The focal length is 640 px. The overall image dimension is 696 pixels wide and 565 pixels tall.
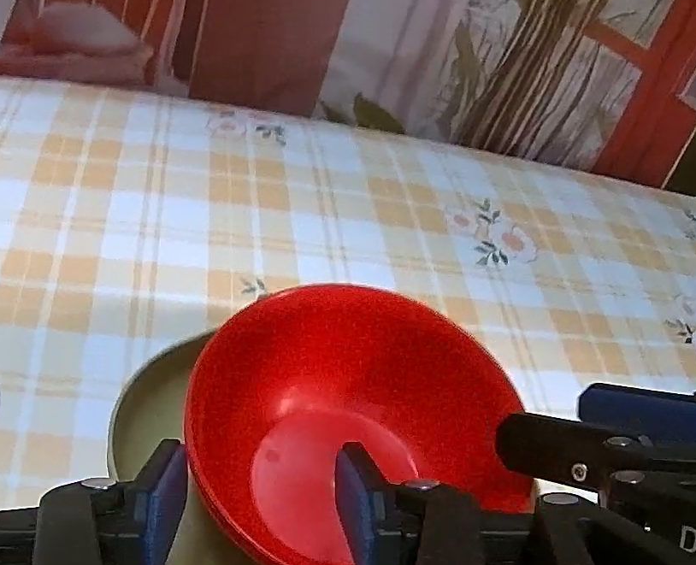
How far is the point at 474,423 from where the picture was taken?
222mm

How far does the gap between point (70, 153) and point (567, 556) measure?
36.7cm

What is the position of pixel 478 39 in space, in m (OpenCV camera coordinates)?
(0.117, -0.209, 0.520)

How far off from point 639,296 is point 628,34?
0.251 metres

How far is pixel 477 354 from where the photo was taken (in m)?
0.226

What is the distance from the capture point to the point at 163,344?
29.0cm

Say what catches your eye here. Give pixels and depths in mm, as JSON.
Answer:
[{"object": "olive-green plate", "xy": [143, 420], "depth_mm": 225}]

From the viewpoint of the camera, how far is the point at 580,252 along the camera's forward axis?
1.498 feet

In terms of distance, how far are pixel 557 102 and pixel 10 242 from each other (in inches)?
19.08

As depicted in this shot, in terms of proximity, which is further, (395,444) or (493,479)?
(395,444)

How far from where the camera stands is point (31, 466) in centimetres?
22.8

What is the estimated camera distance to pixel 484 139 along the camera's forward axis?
1.972ft

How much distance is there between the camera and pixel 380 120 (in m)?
0.579

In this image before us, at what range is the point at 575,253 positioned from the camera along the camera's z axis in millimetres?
455

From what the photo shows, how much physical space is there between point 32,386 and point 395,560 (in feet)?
0.684

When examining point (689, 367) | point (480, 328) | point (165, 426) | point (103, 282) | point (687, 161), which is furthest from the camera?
point (687, 161)

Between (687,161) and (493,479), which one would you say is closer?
(493,479)

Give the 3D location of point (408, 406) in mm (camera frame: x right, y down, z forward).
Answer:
(23, 46, 239)
